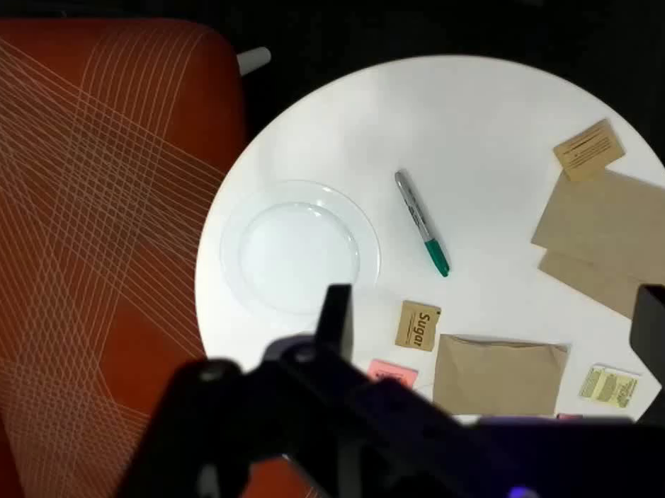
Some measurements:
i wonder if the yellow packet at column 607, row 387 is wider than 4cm Yep
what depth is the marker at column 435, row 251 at 59.7cm
